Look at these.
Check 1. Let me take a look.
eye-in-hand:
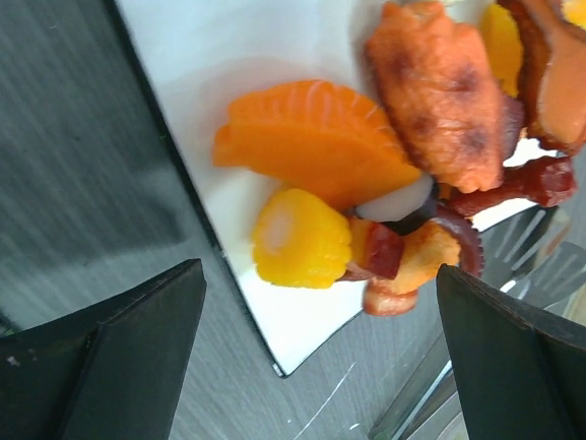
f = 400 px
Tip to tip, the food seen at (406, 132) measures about 7.5 centimeters.
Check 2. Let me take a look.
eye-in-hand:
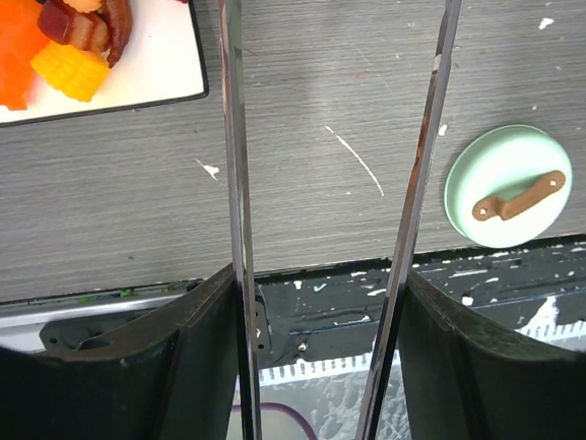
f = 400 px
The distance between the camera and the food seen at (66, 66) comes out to 23.1 centimeters.
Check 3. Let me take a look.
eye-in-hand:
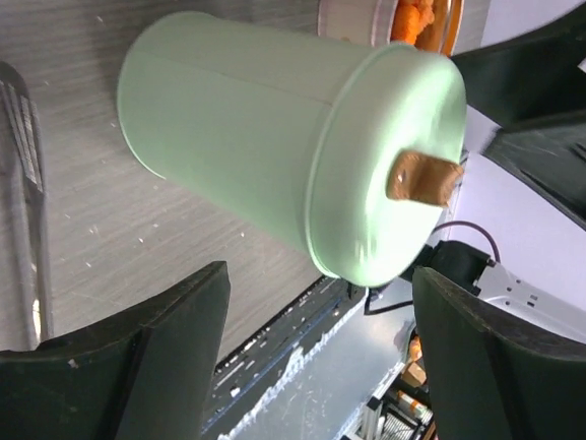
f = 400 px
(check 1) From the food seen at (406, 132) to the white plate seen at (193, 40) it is 7.7 centimeters.
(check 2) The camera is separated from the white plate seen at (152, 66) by 26.0 centimeters.
